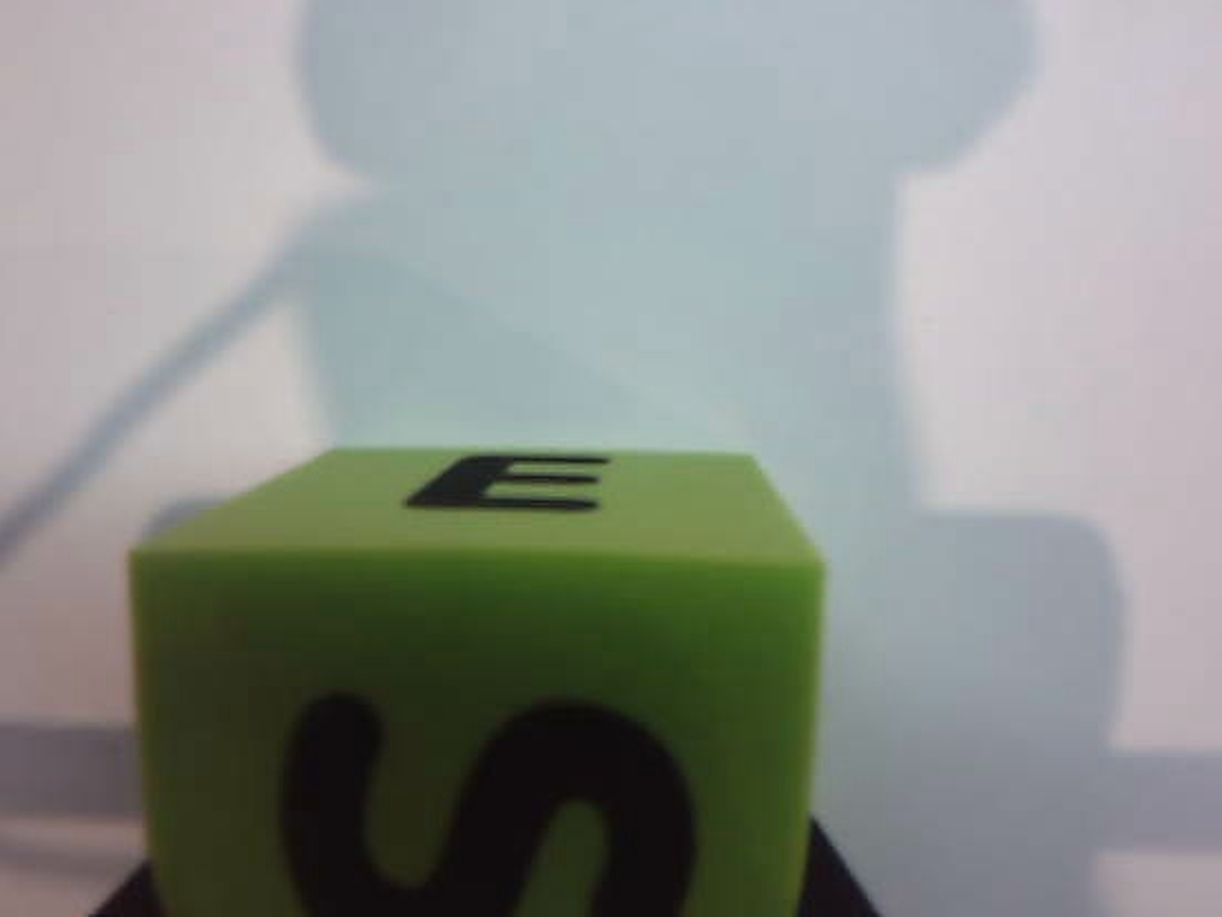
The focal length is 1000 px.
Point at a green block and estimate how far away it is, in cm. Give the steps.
Location: (501, 685)
Opposite edges: (138, 683), (815, 683)
Size in the image = 815 - 138 = 677 px
True size ~ 5.1 cm
Depth = focal length * true size / size in the image = 1000 * 5.1 / 677 = 7.5 cm
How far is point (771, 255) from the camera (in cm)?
12.2
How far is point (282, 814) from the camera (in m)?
0.077
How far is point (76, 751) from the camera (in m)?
0.131
